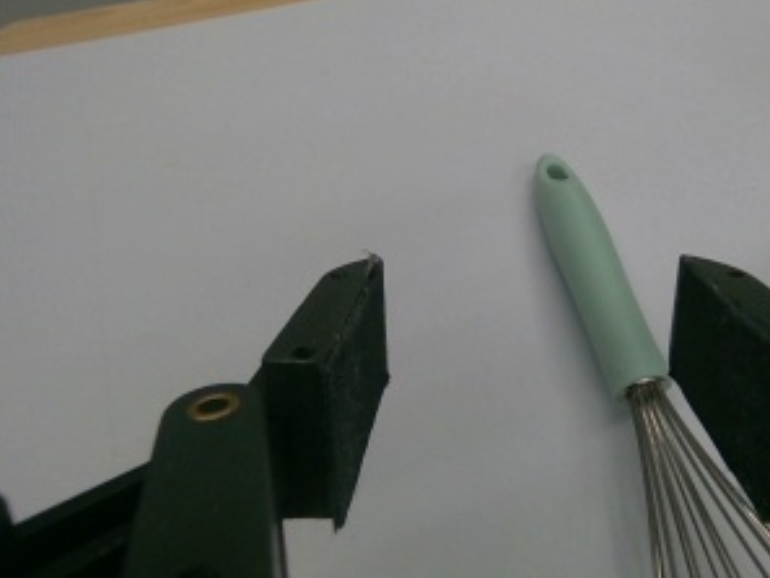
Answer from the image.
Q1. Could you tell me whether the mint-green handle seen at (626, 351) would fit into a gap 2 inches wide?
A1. yes

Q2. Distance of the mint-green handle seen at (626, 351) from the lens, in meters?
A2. 0.199 meters

